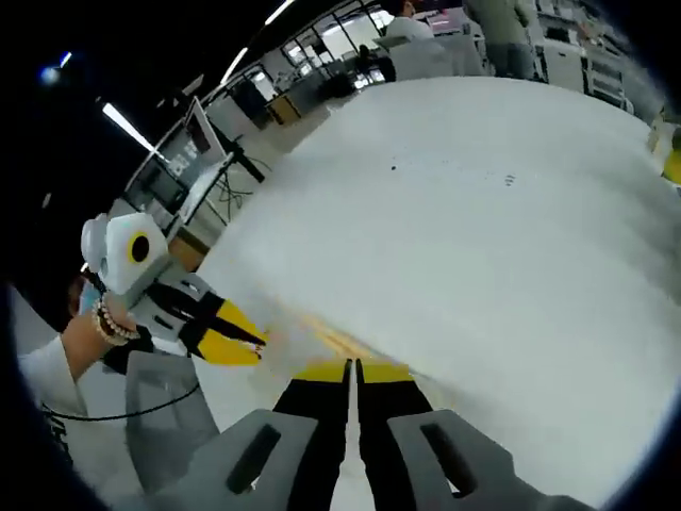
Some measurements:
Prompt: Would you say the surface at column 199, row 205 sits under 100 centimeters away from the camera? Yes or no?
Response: yes

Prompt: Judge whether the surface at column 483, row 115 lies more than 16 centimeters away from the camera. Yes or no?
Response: yes

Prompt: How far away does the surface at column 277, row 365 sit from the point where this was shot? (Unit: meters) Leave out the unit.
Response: 0.288

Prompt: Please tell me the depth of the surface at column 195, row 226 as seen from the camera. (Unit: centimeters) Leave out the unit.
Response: 198.0

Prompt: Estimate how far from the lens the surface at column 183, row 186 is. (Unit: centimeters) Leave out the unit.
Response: 418.2

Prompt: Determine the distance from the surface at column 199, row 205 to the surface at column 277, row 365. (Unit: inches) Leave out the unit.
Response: 21.8

